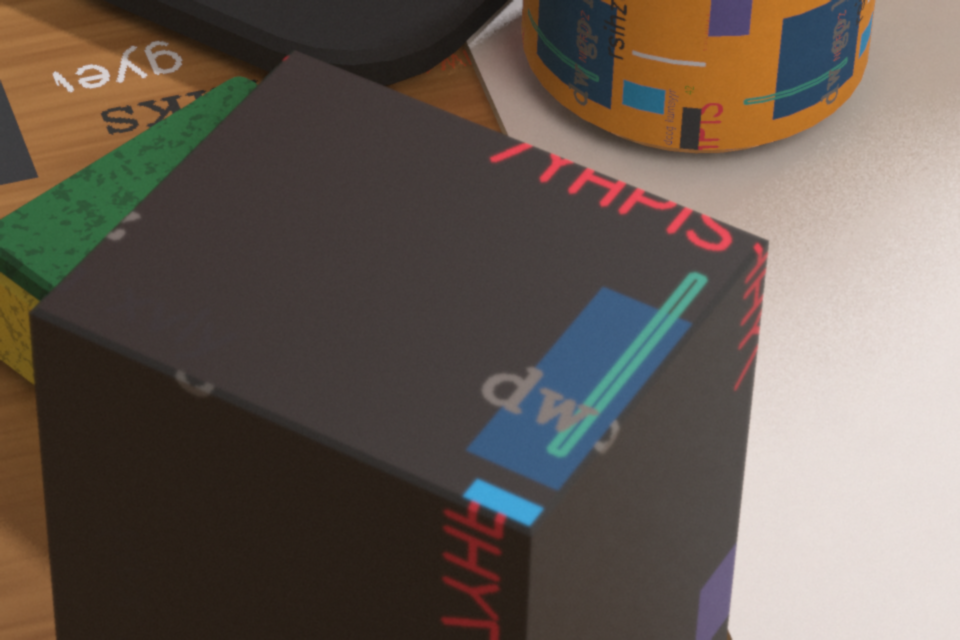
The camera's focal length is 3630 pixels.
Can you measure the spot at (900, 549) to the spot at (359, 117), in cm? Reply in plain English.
Approximately 16.8 centimeters.

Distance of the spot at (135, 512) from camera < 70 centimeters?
Yes.

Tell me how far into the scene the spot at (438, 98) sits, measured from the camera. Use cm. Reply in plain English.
Its depth is about 71.5 centimeters.

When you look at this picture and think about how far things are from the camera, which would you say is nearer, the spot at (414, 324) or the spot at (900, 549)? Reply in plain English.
The nearer one is the spot at (414, 324).

